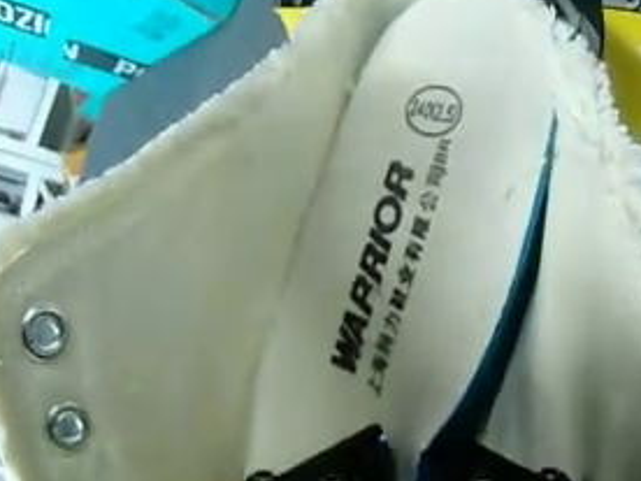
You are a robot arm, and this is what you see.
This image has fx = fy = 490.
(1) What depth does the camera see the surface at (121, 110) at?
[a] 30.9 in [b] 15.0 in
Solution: b
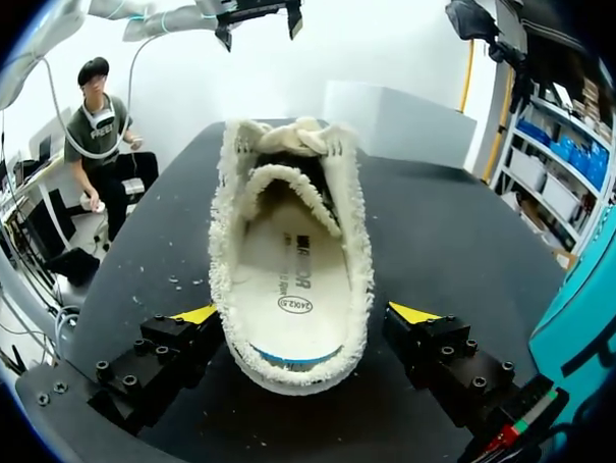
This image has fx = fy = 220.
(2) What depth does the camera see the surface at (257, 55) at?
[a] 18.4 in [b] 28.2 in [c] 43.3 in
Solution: c
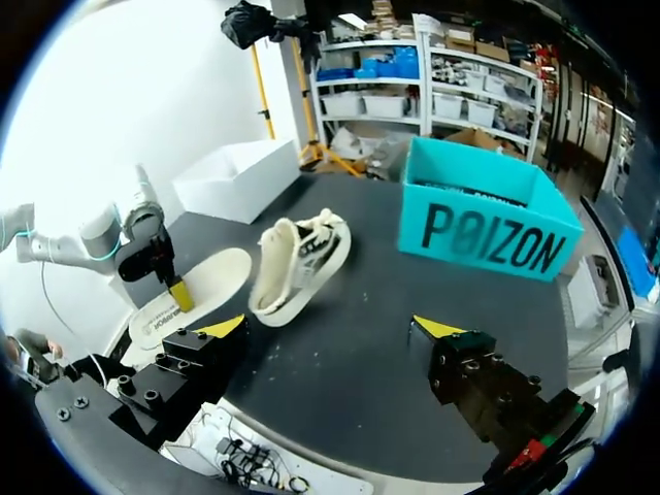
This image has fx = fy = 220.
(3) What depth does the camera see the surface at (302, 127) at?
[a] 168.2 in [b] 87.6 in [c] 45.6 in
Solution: b
